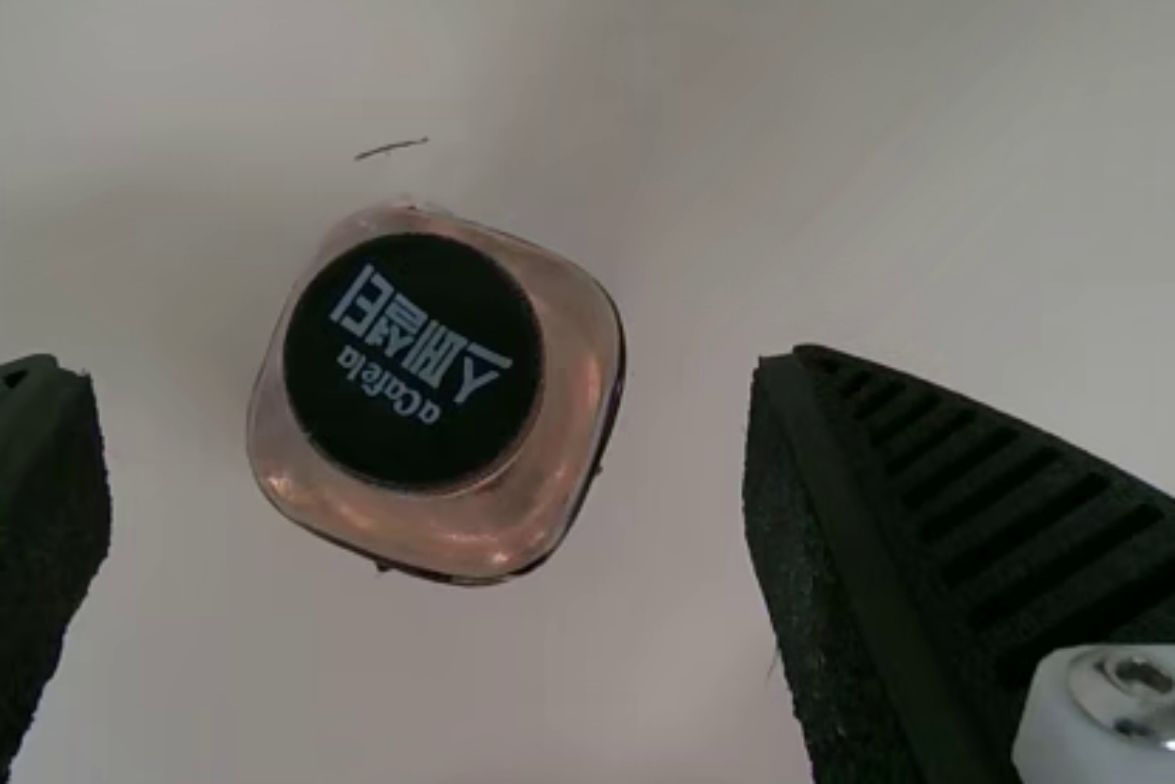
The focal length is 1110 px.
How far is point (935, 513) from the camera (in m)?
0.092
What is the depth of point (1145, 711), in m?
0.065
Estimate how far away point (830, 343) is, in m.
0.330
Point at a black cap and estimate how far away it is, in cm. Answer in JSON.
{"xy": [414, 341], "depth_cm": 16.6}
